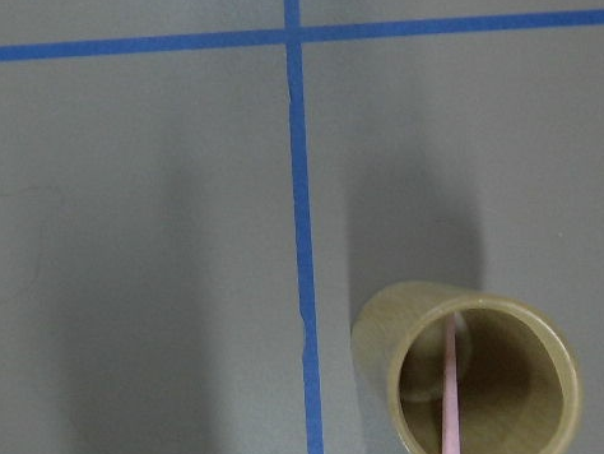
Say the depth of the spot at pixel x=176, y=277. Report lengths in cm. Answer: Somewhere near 37 cm.
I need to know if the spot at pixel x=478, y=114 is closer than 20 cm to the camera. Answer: No
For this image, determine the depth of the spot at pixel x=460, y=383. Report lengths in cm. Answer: Depth: 36 cm.
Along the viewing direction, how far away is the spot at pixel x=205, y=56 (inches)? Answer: The spot at pixel x=205, y=56 sits about 15 in away.
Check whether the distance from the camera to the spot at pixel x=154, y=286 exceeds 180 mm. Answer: Yes
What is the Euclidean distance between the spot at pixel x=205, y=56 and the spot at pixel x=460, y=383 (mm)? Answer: I'd say 261 mm.
